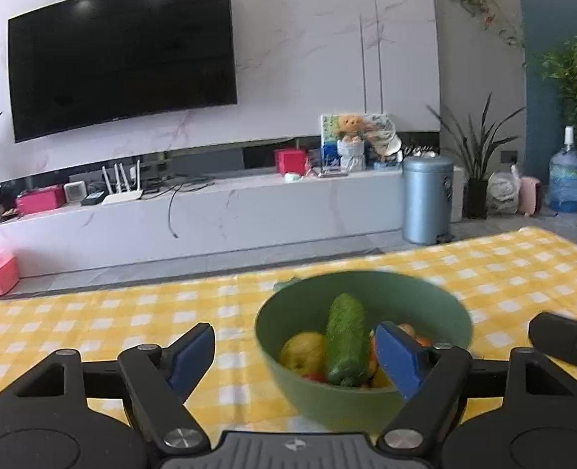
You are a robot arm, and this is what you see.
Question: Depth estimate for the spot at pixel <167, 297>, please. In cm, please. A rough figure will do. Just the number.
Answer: 54

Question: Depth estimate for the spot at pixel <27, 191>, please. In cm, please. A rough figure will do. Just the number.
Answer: 173

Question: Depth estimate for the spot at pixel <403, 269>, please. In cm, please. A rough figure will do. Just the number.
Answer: 58

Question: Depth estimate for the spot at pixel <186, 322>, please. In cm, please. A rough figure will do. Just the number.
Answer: 48

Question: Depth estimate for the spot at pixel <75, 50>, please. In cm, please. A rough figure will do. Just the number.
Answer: 148

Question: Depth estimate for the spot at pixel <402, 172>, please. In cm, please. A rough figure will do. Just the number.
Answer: 176

